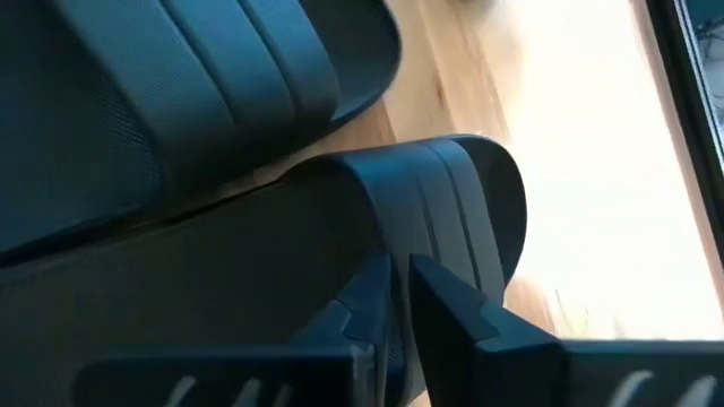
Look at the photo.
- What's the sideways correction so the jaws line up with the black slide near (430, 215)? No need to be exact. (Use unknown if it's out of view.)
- Just about 0.01 m to the right.
